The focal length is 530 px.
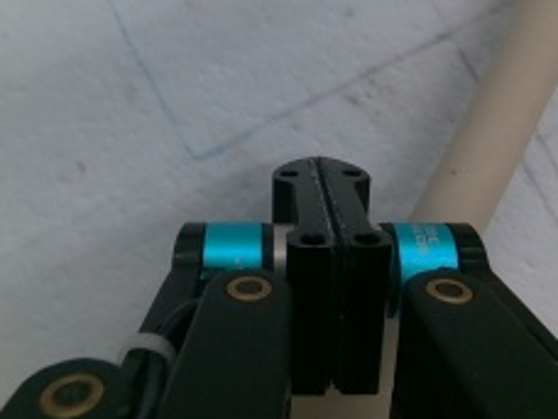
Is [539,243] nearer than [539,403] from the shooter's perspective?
No

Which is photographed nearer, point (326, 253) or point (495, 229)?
point (326, 253)

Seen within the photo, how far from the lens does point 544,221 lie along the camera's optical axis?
11.9 centimetres

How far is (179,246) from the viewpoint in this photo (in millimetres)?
81

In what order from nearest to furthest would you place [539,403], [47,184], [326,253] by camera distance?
[539,403], [326,253], [47,184]

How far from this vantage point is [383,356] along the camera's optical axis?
87 mm

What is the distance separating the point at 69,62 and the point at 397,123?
74 mm

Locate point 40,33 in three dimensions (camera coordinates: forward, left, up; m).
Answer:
(0.114, 0.053, 0.039)

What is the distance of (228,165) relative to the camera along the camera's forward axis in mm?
115

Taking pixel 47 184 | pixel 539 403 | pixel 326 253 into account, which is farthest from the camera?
pixel 47 184

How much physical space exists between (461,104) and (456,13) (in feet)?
0.070

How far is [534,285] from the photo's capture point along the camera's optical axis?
11.8cm

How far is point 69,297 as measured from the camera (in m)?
0.111

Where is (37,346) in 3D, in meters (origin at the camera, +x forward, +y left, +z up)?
(0.110, 0.050, -0.028)

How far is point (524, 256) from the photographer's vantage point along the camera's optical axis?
118mm

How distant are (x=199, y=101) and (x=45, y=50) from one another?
3.6 centimetres

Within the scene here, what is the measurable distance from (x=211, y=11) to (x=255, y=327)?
0.081 m

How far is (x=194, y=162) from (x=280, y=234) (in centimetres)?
4.0

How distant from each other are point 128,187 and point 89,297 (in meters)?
0.024

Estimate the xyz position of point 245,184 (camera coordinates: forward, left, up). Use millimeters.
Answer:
(115, 7, 5)

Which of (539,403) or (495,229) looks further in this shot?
(495,229)

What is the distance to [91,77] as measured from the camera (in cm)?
11.4

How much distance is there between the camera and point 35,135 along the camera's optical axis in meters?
0.112
